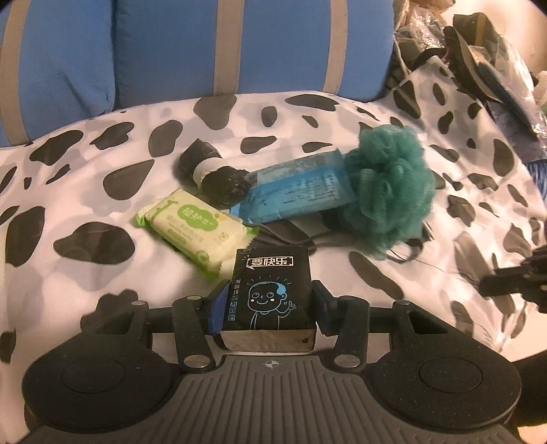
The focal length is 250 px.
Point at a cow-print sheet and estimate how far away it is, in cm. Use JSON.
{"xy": [85, 178], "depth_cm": 22.6}
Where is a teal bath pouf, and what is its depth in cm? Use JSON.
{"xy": [390, 191], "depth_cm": 19.6}
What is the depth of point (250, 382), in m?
0.054
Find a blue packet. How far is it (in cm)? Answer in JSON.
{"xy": [297, 188], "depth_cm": 24.9}
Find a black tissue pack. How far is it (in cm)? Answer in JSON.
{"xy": [270, 294], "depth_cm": 12.6}
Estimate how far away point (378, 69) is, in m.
0.463
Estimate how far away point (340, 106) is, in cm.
42.7
